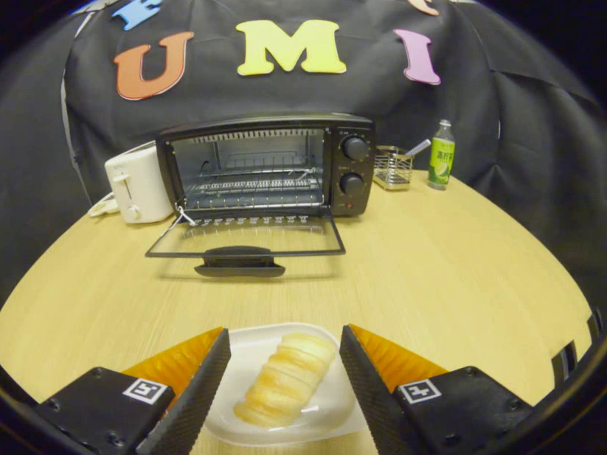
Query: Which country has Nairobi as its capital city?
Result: Kenya
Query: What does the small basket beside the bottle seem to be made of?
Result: The basket seems to be made of metal wire.
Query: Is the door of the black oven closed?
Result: No, it is open.
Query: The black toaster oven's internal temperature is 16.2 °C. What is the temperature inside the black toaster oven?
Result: The temperature inside the toaster oven is 16.2 °C.
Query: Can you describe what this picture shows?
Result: A gripper with orange-lined fingers reaches toward a bread-like item on a white dish, with an open black toaster oven, a white toaster, a wire basket and a bottle behind it on a wooden table, and colorful letters on a black backdrop.
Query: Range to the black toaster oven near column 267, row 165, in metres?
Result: 0.551 m
